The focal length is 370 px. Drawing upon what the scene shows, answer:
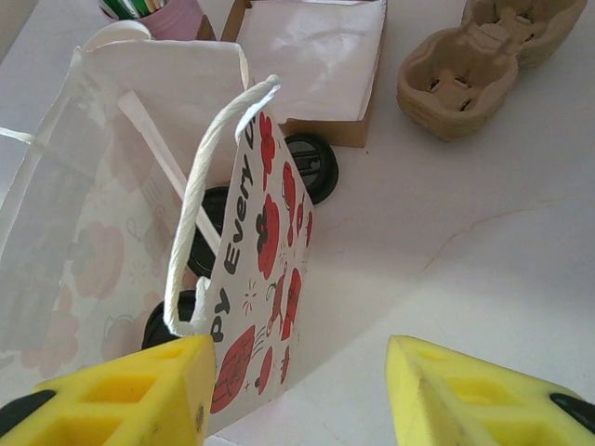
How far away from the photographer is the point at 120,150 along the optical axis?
273mm

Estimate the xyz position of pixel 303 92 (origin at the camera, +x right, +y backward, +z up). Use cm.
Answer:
(1.0, -46.8, 16.8)

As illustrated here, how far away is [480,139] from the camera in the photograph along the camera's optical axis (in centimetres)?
42.9

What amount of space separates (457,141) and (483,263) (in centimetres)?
14.9

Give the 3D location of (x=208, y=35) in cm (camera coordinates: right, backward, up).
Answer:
(-11.2, -46.5, 24.0)

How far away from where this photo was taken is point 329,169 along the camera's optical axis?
0.43 meters

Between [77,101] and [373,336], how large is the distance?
0.33 metres

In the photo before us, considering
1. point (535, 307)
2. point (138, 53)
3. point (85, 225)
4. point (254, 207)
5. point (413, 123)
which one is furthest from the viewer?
point (413, 123)

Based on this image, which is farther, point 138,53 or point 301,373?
point 301,373

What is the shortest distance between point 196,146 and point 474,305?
31.5 centimetres

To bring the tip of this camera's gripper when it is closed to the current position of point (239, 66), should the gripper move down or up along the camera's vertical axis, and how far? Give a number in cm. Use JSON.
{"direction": "up", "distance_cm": 12.6}

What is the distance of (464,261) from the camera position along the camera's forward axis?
1.271 feet

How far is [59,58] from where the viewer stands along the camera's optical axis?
25.18 inches

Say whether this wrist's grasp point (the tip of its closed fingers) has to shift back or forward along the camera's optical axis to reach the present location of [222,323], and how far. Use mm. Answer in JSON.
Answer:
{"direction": "forward", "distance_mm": 82}

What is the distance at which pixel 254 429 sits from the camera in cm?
37.4

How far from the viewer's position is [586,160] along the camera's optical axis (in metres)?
0.40

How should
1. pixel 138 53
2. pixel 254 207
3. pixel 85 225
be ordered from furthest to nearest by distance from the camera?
pixel 85 225, pixel 138 53, pixel 254 207

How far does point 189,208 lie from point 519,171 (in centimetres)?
43.0

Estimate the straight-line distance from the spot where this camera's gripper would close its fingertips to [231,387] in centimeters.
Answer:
13.4

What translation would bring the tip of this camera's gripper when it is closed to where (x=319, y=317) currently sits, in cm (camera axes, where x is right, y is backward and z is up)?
(2.4, -30.5, -6.9)

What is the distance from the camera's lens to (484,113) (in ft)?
1.18

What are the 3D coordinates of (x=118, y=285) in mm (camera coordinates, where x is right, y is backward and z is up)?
(-139, -285, -49)

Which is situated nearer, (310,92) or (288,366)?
(288,366)

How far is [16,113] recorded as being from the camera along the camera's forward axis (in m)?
0.61

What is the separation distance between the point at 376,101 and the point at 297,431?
39.7cm

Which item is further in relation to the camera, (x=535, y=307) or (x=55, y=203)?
(x=535, y=307)

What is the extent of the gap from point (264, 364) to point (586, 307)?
315 millimetres
